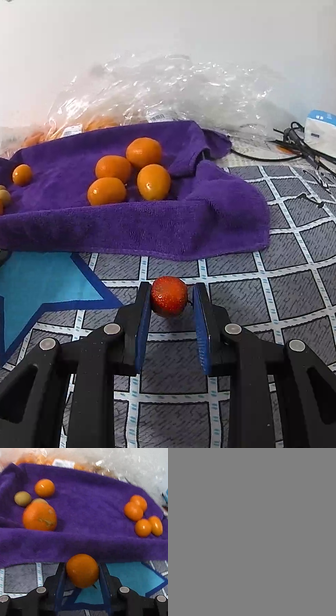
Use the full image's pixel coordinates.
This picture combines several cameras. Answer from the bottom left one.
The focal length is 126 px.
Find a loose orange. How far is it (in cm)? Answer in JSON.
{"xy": [82, 570], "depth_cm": 10.4}
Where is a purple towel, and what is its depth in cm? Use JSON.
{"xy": [88, 535], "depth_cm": 12.8}
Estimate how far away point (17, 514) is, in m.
0.155
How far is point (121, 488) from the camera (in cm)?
30.1
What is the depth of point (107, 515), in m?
0.221
